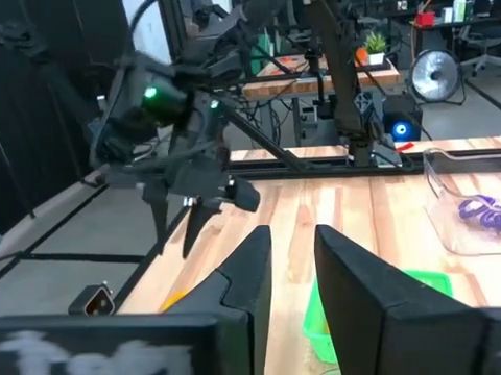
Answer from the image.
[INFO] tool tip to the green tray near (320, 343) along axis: 0.172 metres
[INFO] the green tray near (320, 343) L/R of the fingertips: right
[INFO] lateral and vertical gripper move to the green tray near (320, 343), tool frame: 0.045 metres right, then 0.218 metres down
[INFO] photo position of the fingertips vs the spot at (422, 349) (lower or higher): higher
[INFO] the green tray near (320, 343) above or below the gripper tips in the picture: below
